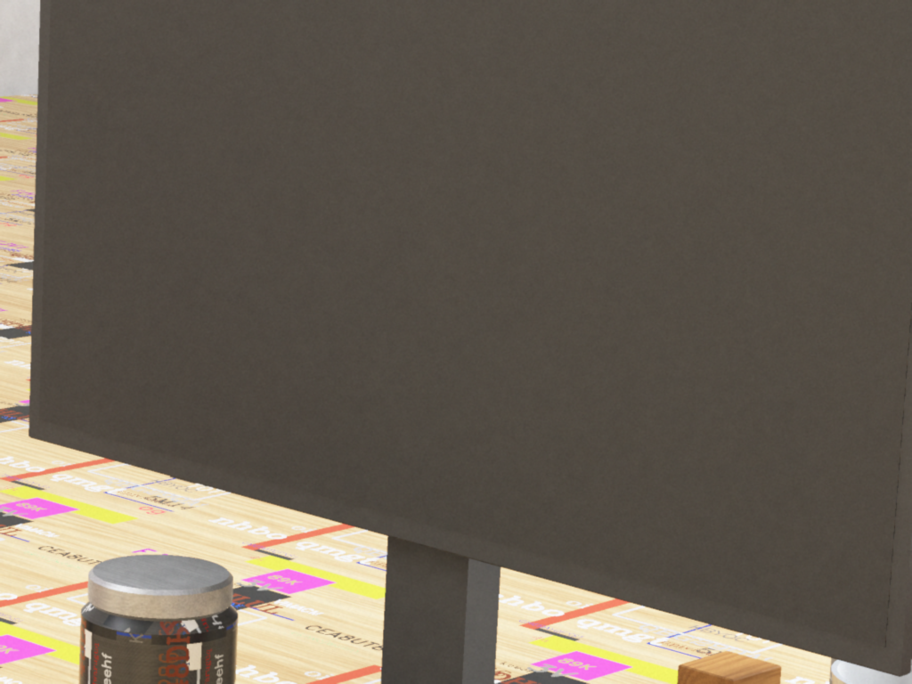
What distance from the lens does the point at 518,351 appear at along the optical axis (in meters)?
1.611

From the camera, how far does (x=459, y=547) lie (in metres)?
1.652

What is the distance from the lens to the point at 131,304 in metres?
1.791

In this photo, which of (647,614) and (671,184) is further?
(647,614)

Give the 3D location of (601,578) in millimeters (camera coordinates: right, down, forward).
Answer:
(69, 113, 1593)

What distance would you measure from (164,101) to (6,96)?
8.915 feet

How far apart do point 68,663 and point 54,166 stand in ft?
0.966

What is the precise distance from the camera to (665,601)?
5.144 feet

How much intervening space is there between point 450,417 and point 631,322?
127 millimetres

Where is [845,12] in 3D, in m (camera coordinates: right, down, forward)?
(0.170, -0.144, 1.463)

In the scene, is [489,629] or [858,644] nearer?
[858,644]

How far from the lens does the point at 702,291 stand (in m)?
1.533

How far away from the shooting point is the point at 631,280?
5.117 ft

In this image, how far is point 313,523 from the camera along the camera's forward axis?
7.422 feet

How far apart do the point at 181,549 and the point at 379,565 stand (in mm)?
131

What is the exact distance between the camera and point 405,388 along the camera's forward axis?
1.664 metres

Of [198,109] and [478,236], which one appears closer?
[478,236]
